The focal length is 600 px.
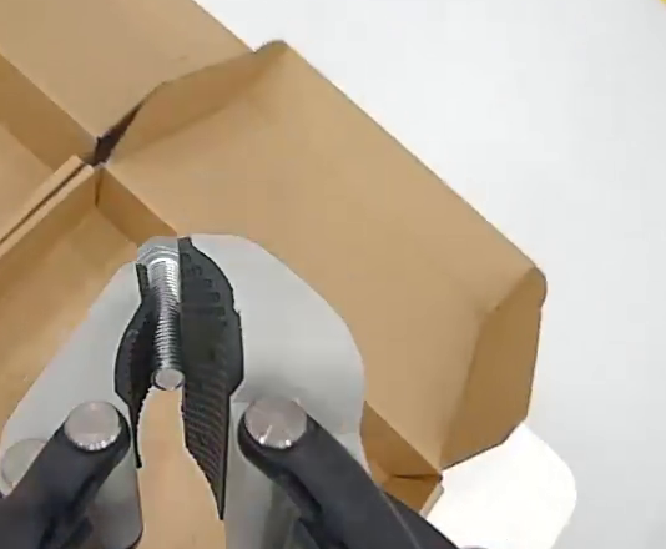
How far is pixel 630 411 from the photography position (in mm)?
1441

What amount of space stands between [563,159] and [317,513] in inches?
61.68

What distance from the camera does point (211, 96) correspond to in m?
0.477

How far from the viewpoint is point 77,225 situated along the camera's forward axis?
42.9 centimetres

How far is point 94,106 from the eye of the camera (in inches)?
15.76

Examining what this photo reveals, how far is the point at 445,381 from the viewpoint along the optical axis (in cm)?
47.6

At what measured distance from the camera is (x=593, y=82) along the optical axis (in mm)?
1596

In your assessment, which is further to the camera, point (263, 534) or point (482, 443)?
point (482, 443)

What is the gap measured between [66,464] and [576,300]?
58.71 inches

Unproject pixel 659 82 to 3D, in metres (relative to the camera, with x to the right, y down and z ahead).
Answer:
(0.809, -0.486, 1.661)

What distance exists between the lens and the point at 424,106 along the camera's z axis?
143.7cm

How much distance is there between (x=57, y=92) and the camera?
38.8 centimetres

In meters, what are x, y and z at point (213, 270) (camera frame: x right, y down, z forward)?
(-0.024, -0.001, 0.110)

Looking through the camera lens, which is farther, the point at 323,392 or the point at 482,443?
the point at 482,443

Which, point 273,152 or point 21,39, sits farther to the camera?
point 273,152

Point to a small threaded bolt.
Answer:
(157, 323)

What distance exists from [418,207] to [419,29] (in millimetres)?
1048

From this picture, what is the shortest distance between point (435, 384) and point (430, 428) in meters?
0.042
